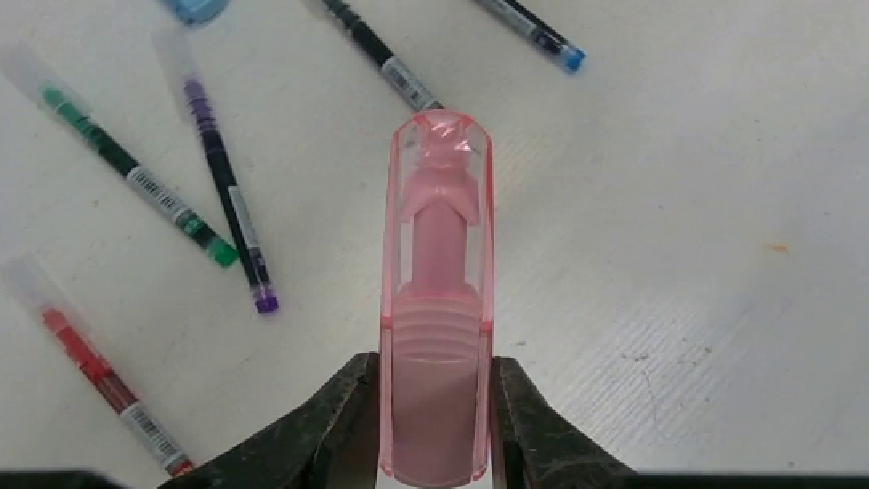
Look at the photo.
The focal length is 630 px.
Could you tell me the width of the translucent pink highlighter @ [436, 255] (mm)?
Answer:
Approximately 24 mm
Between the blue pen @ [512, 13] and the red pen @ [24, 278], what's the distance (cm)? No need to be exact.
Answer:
Approximately 25 cm
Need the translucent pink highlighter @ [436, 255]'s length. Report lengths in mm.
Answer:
Approximately 84 mm
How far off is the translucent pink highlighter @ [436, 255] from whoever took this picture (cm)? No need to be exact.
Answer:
Approximately 13 cm
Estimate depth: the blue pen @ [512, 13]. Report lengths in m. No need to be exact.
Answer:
Approximately 0.31 m
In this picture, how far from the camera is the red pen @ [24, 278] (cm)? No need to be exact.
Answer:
Approximately 27 cm
